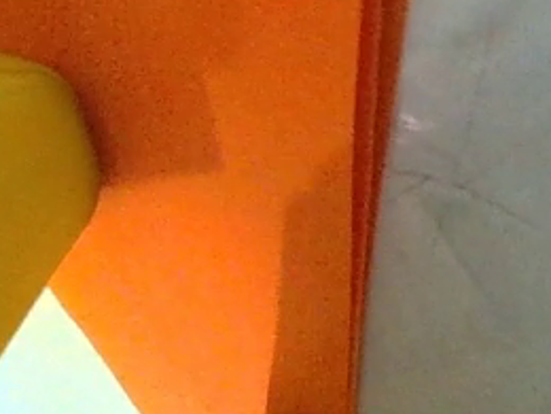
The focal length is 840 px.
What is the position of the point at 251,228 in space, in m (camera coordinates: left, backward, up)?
(0.002, -0.079, -0.002)

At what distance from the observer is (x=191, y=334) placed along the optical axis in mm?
91

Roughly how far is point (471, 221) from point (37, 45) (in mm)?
47

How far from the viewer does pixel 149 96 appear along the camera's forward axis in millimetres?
78

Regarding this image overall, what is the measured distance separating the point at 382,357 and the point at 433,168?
0.85 inches

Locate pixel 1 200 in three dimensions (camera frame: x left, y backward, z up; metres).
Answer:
(0.025, -0.075, 0.001)

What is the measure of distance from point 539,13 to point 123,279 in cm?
5.5

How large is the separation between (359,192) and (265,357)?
0.078ft

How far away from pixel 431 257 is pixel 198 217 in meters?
0.024

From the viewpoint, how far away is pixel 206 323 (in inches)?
3.51

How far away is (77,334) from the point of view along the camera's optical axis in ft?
0.350

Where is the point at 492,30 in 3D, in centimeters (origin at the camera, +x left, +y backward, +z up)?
(-1.6, -6.0, 1.3)

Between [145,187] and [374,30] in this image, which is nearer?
[374,30]

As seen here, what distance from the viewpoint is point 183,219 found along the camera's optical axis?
0.084m

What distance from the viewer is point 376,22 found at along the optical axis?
0.063 meters

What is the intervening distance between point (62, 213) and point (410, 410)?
0.128ft

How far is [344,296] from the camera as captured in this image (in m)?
0.078

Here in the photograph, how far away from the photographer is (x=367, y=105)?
6.7 cm

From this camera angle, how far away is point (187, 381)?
0.096 metres
